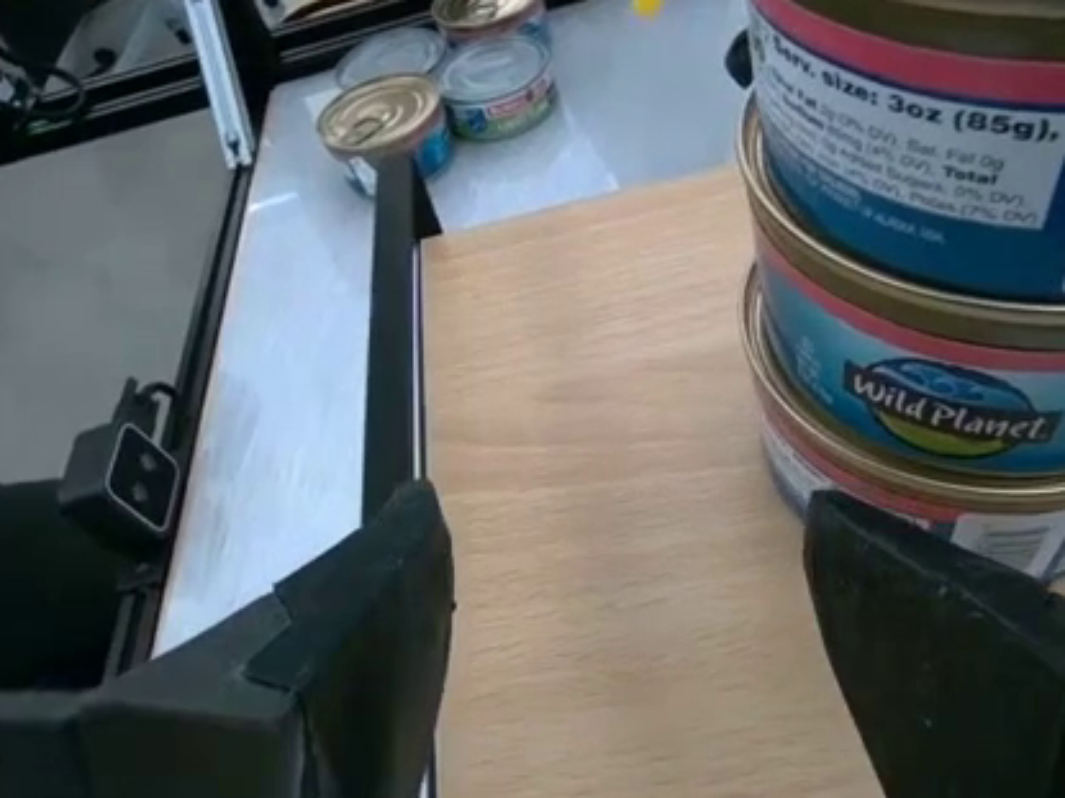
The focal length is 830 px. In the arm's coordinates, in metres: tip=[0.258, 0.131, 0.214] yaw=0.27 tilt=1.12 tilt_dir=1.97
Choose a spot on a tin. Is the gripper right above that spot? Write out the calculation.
Tin: at (1056, 142)
Where the gripper would land: (703, 715)
Offset right in the image ≈ 0.051 m
Offset up in the image ≈ 0.015 m
Image right, in the arm's axes = (cos(yaw), sin(yaw)) = (cos(0.27), sin(0.27)) = (0.964, 0.267)
Image up, in the arm's axes = (-sin(yaw), cos(yaw)) = (-0.267, 0.964)
Move = offset right * image right + offset up * image up = 0.051 * (0.964, 0.267) + 0.015 * (-0.267, 0.964) = (0.045, 0.028) m
Goal = tip + move = (0.258, 0.131) + (0.045, 0.028) = (0.303, 0.159) m
Length of the move = sqrt(0.045^2 + 0.028^2) = 0.053 m
Lined up (within 0.02 m)? 0.053 >= 0.02, so no
